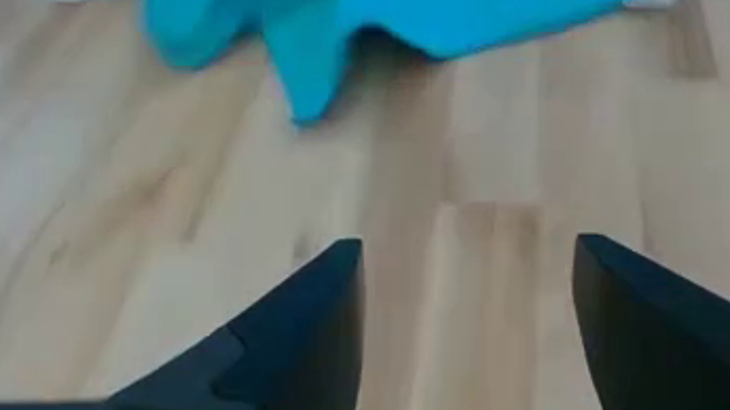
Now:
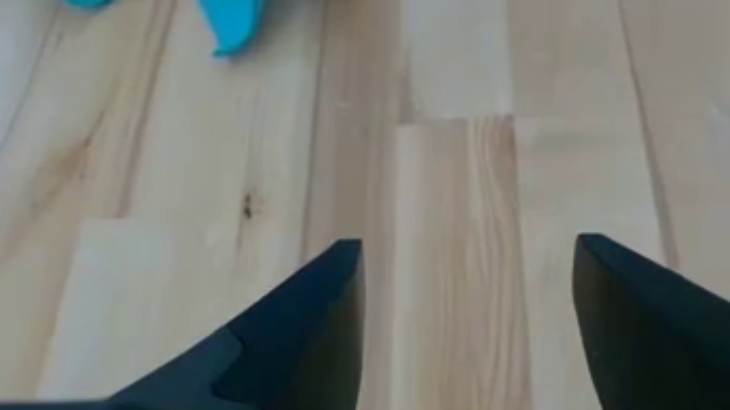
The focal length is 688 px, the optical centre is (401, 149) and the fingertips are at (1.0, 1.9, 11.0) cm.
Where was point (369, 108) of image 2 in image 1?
[414, 187]
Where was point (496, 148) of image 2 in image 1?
[520, 232]
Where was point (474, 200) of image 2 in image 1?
[497, 272]
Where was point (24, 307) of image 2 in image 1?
[87, 306]
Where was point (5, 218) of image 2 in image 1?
[82, 229]
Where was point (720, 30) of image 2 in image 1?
[712, 165]
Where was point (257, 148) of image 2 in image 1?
[314, 205]
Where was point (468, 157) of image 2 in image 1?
[495, 236]
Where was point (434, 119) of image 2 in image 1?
[470, 201]
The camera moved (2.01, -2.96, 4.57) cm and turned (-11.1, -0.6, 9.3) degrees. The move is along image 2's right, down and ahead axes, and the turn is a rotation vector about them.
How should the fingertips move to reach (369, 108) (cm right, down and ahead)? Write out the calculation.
In image 1: (414, 187)
Lens distortion: small
Without the rotation = (414, 187) rotated by (11.1, 0.6, -9.3) degrees = (416, 50)
Shift in y = 50 - 108 = -58 px
Pixels from centre = 50 - 149 = -99 px
Depth = (focal length * move down - pixels from centre * move ahead) / shift = (688 * (-2.96) - (-99) * 4.57) / (-58) = (-2036.48 - (-452.43)) / (-58) = -1584.05 / (-58) = 27.3 cm
Right of the camera = (x - centre x) * depth / focal length = (369 - 401) * 27.3 / 688 = -1.3 cm
Down from the camera = (y - centre y) * depth / focal length = (108 - 149) * 27.3 / 688 = -1.6 cm
From the fingertips = (right, down, depth) - fingertips = (-1.3, -1.6, 27.3) - (1.0, 1.9, 11.0) = (-2.3, -3.5, 16.3) cm
If I closed now, would that point be between the fingertips? no
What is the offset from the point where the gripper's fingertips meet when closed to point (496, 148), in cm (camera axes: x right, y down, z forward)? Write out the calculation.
In image 1: (520, 232)
Lens distortion: small
Without the rotation = (520, 232) rotated by (11.1, 0.6, -9.3) degrees = (528, 78)
Shift in y = 78 - 148 = -70 px
Pixels from centre = 78 - 149 = -71 px
Depth = (focal length * move down - pixels from centre * move ahead) / shift = (688 * (-2.96) - (-71) * 4.57) / (-70) = (-2036.48 - (-324.47)) / (-70) = -1712.01 / (-70) = 24.5 cm
Right of the camera = (x - centre x) * depth / focal length = (496 - 401) * 24.5 / 688 = 3.4 cm
Down from the camera = (y - centre y) * depth / focal length = (148 - 149) * 24.5 / 688 = 0.0 cm
From the fingertips = (right, down, depth) - fingertips = (3.4, 0.0, 24.5) - (1.0, 1.9, 11.0) = (2.4, -1.9, 13.5) cm
If I closed now, would that point be between the fingertips? no
